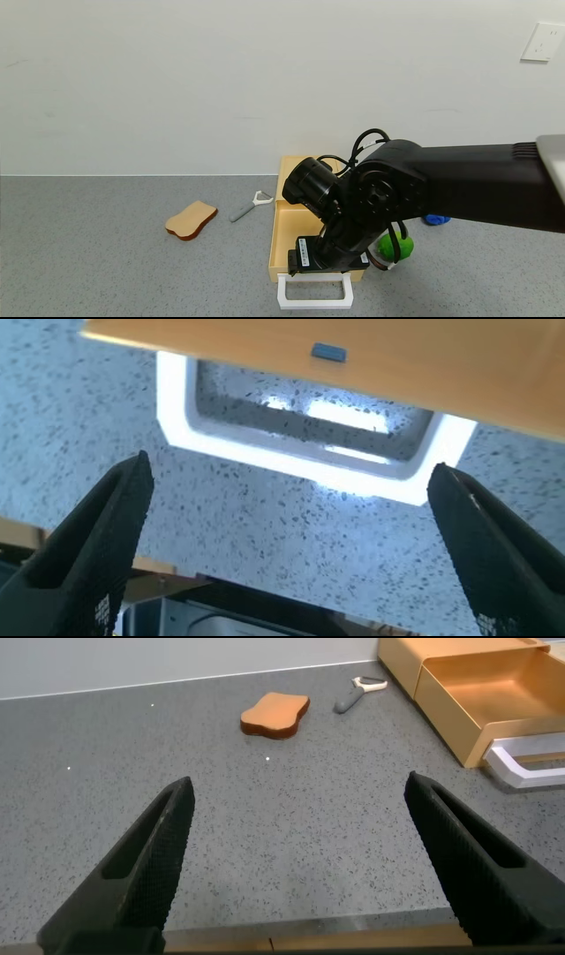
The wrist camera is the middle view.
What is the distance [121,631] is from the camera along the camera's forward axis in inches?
14.15

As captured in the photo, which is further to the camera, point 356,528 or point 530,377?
point 356,528

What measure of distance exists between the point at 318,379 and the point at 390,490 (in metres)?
0.077

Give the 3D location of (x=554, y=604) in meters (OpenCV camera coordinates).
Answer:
(0.051, 0.024, 0.073)

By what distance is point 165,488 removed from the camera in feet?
0.826

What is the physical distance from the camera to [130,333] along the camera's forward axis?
5.75 inches

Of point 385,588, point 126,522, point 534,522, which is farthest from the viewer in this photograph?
point 385,588

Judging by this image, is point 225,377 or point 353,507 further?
point 353,507

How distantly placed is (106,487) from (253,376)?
0.131m

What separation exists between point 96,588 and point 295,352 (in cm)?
12.5

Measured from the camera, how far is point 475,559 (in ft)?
0.320

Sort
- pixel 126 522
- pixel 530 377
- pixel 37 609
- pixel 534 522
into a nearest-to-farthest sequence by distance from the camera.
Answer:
pixel 37 609 → pixel 126 522 → pixel 530 377 → pixel 534 522

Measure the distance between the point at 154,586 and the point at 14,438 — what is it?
18.9cm

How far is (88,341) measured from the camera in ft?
0.702

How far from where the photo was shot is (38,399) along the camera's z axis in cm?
23.6

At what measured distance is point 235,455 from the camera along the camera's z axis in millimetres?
196

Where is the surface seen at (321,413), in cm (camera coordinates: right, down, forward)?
(2.1, -3.5, 21.3)

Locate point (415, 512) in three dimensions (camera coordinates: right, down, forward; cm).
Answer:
(7.9, 2.1, 23.1)

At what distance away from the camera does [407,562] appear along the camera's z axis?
24.8 centimetres

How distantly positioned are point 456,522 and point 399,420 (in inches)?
4.35

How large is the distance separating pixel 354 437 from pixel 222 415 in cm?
7.6

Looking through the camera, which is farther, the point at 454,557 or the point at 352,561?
the point at 352,561

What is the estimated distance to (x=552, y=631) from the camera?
0.070m
